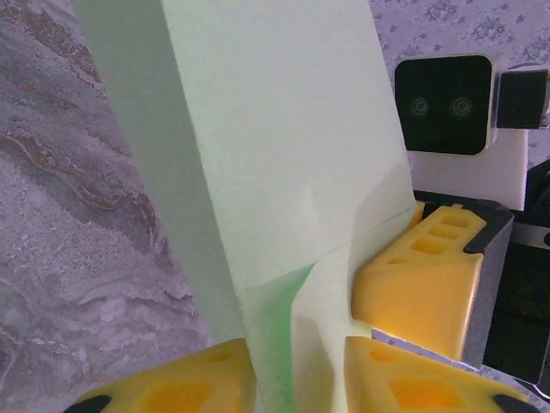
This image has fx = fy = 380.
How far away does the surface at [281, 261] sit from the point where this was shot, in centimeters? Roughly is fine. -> Roughly 8 cm.
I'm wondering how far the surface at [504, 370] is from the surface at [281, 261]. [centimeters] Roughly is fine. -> Roughly 12 cm.
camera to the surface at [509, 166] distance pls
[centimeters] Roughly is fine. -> Roughly 15 cm.
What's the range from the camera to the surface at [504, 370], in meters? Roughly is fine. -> Roughly 0.15 m.
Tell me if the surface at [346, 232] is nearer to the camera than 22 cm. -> Yes.
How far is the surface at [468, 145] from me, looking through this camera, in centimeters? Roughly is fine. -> Roughly 16 cm.
